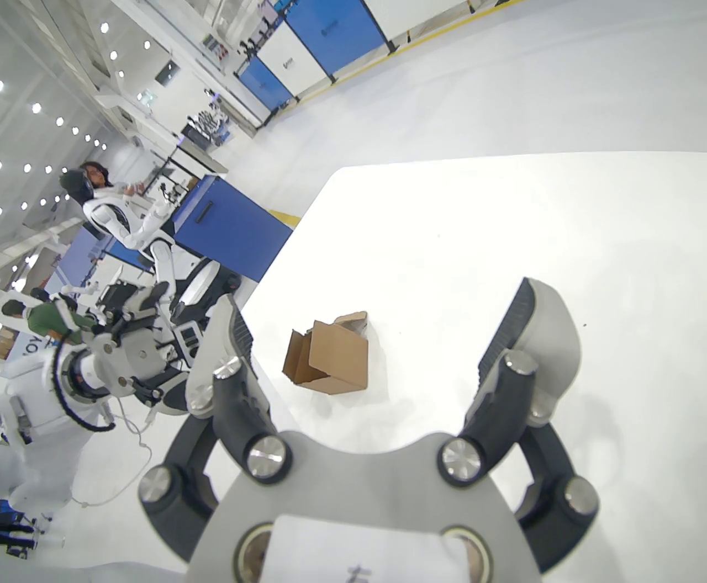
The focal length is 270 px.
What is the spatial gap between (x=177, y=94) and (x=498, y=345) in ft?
25.540

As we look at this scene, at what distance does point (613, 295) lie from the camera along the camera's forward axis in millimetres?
284

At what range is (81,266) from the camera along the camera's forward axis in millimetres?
3575

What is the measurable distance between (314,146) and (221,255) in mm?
2463

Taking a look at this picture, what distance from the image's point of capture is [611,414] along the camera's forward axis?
240 mm

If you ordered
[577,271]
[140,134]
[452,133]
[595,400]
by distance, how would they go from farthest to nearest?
[140,134]
[452,133]
[577,271]
[595,400]

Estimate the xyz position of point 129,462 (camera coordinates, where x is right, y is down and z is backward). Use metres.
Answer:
(-2.343, 1.828, -2.372)

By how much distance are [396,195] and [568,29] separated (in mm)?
2018

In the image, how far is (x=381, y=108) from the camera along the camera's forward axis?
2.672 metres

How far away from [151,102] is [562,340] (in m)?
7.934

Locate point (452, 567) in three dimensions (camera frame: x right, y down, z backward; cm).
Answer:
(1.5, 4.9, -4.1)

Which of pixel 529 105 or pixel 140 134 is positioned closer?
pixel 529 105

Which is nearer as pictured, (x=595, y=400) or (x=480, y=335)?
(x=595, y=400)

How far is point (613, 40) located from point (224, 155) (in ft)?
21.023

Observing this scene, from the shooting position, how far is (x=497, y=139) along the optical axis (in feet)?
4.726

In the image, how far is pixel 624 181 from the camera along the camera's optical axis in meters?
0.331

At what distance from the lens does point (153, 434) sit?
234.0cm

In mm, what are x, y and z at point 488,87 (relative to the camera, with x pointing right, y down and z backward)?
(823, -1274, -1726)

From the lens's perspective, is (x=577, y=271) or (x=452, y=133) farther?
(x=452, y=133)

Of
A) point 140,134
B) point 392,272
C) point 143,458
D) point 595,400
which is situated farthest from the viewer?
point 140,134

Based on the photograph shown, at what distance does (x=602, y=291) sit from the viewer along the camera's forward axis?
0.292 m

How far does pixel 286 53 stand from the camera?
445.2 centimetres

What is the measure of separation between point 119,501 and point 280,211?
329.3 cm
